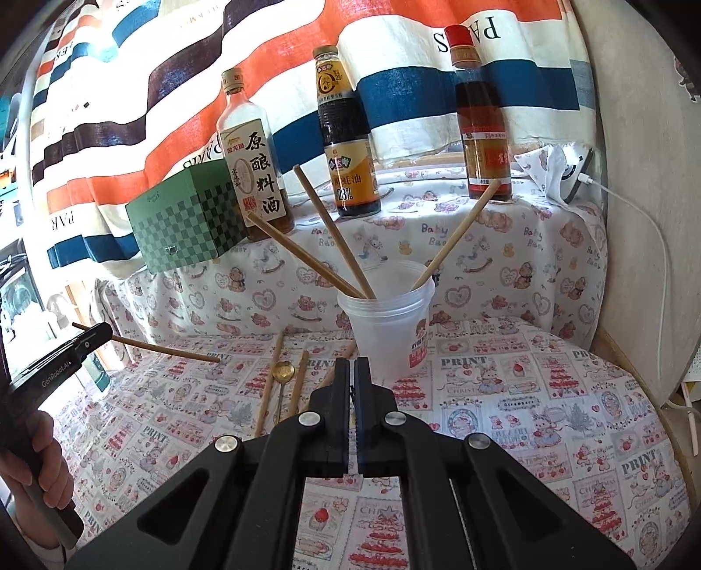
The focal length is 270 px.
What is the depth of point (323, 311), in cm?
37.2
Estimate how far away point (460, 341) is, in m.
0.311
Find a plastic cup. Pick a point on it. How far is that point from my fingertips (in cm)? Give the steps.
Where the fingertips would meet: pixel (353, 369), depth ~ 12.9 cm
Plastic cup: pixel (390, 325), depth ~ 24.1 cm
Forward = object depth - fingertip depth = 24.1 - 12.9 = 11.2 cm
Right of the fingertips ~ 3.5 cm
Down from the fingertips ~ -0.9 cm
Total distance = sqrt(forward**2 + right**2 + down**2) = sqrt(11.2**2 + 3.5**2 + (-0.9)**2) = 11.8 cm
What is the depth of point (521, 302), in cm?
31.5
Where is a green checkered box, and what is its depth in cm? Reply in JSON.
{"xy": [188, 220], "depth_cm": 30.7}
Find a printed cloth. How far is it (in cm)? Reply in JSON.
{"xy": [568, 414], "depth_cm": 17.2}
